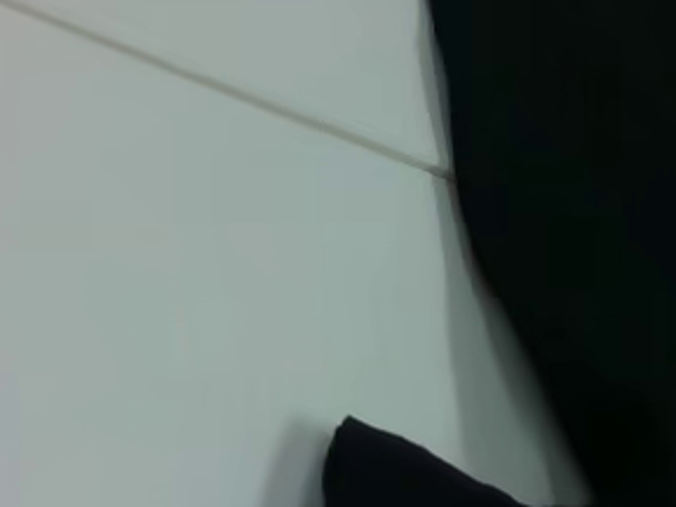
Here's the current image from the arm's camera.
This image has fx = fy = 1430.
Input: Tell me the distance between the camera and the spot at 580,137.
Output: 39.9 centimetres
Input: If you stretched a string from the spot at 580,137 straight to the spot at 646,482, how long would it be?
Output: 13.3 centimetres
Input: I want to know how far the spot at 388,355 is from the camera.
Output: 29.6 centimetres
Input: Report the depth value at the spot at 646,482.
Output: 29.2 centimetres
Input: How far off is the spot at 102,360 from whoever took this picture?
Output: 25.6 centimetres
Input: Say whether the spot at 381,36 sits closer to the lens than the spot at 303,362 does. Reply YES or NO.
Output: NO
